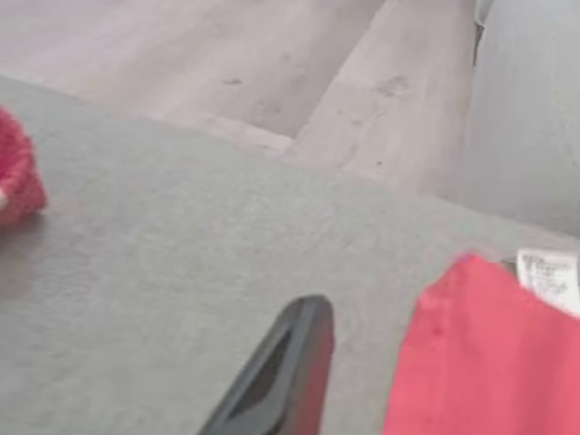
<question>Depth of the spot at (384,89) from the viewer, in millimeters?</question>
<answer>1463 mm.</answer>
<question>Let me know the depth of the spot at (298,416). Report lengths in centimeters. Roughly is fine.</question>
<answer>9 cm.</answer>
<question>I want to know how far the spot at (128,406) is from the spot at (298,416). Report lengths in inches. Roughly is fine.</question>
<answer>5 in.</answer>
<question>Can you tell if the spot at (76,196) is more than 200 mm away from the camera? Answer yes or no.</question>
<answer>Yes.</answer>
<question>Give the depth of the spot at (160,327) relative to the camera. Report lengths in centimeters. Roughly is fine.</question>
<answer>23 cm.</answer>
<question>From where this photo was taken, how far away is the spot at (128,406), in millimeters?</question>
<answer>203 mm.</answer>
